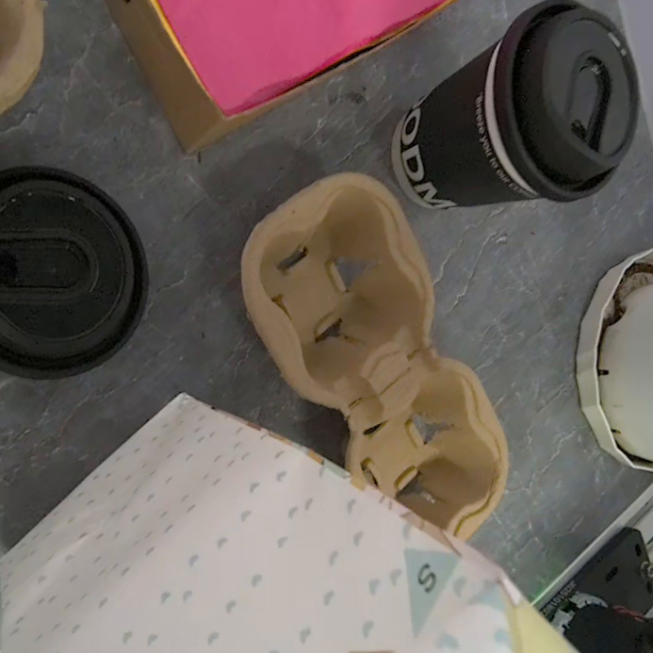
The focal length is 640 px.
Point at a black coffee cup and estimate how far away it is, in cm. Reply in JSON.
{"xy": [524, 124], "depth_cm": 29.5}
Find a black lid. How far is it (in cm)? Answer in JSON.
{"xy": [40, 254], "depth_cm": 27.6}
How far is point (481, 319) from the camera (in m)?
0.433
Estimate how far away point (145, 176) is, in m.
0.324
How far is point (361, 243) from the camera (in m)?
0.352
